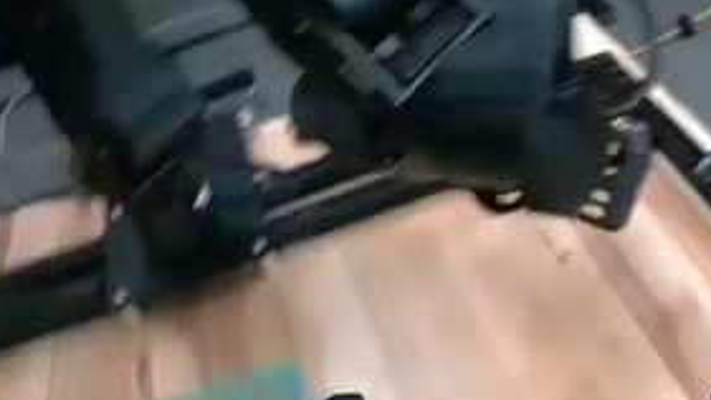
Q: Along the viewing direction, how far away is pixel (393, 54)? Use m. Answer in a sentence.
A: It's 0.374 m away.
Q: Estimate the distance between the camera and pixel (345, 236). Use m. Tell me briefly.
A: About 0.643 m.
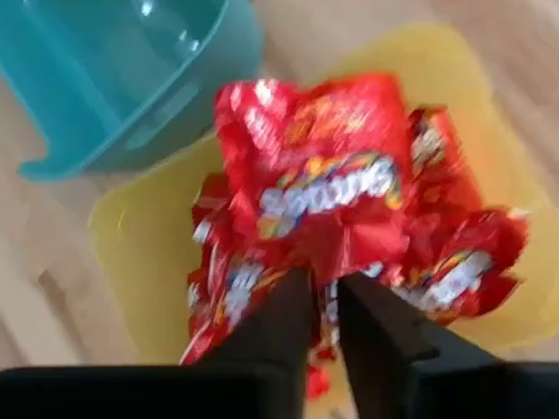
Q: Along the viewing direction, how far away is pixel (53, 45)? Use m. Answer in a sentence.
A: It's 0.281 m away.
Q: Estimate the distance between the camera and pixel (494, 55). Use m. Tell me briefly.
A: About 0.204 m.
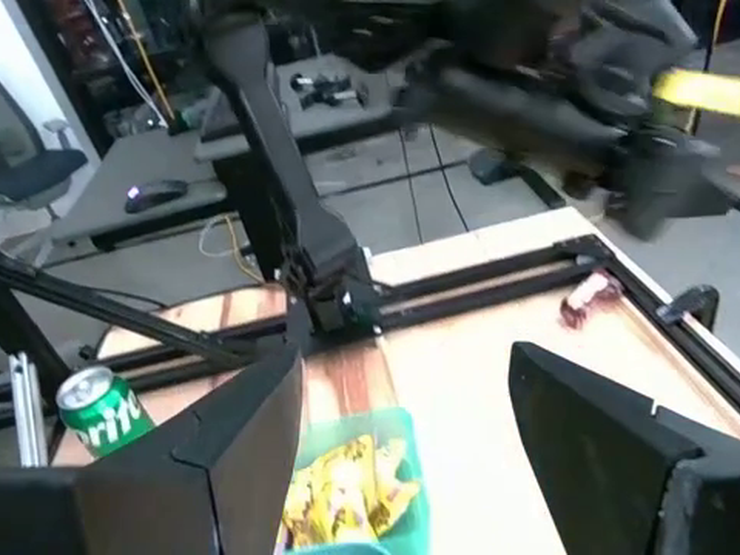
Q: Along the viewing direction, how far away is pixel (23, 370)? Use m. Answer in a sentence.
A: It's 0.589 m away.
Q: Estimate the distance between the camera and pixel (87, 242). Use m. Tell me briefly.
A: About 1.000 m.
